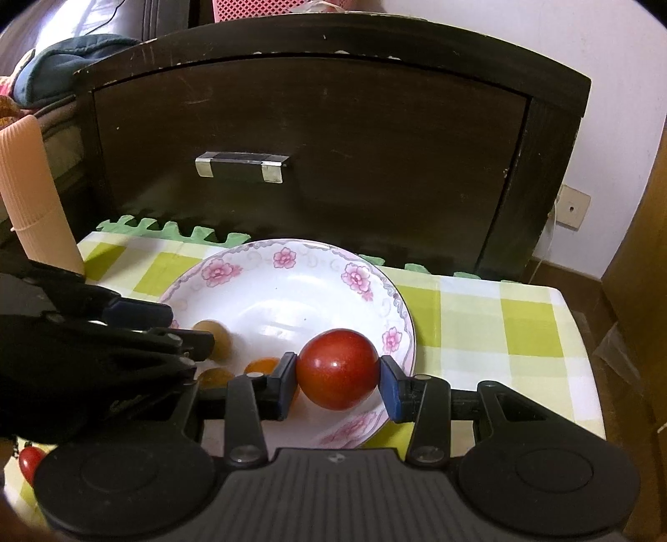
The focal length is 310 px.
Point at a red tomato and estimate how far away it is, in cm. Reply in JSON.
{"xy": [337, 368], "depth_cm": 12.3}
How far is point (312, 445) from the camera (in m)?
0.15
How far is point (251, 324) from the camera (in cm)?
22.6
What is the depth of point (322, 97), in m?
0.21
